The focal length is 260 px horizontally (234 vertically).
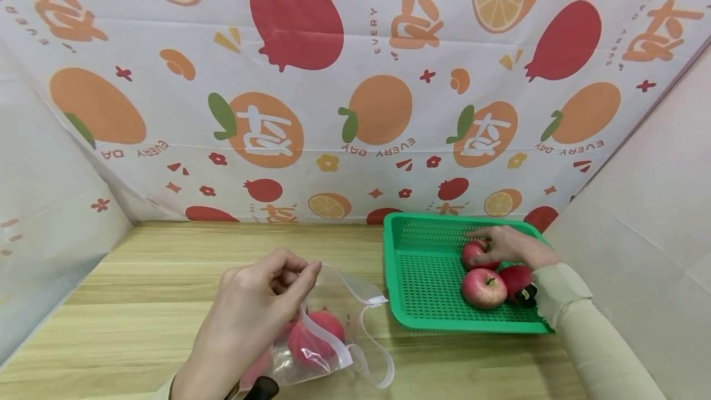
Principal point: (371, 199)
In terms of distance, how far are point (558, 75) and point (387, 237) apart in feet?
1.451

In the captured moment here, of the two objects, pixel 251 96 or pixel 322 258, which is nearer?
pixel 251 96

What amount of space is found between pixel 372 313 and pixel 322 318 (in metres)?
0.120

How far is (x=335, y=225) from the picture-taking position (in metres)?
0.657

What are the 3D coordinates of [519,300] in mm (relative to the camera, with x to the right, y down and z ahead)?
(257, 196, 456)

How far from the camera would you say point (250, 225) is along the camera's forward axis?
0.614 meters

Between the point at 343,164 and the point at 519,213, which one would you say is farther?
the point at 519,213

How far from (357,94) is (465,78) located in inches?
6.90

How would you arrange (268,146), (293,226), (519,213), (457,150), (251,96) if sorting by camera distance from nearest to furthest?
1. (251,96)
2. (268,146)
3. (457,150)
4. (293,226)
5. (519,213)

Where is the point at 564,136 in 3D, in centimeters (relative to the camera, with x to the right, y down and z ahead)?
(40.7, -14.7, 55.6)

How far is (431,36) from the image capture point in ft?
1.214

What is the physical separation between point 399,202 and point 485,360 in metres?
0.369

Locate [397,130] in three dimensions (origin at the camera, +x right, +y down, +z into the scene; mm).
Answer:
(46, -137, 474)

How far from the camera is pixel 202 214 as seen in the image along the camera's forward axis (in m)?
0.593

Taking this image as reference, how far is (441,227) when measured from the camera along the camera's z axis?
0.596 m

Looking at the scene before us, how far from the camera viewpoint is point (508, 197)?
26.34 inches

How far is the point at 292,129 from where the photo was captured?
0.445m

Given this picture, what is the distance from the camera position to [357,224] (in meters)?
0.671

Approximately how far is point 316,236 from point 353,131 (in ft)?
0.947

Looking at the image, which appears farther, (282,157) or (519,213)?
(519,213)

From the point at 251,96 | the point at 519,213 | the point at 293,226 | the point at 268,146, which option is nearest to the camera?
the point at 251,96

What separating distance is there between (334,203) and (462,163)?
299mm

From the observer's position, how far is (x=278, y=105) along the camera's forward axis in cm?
41.4
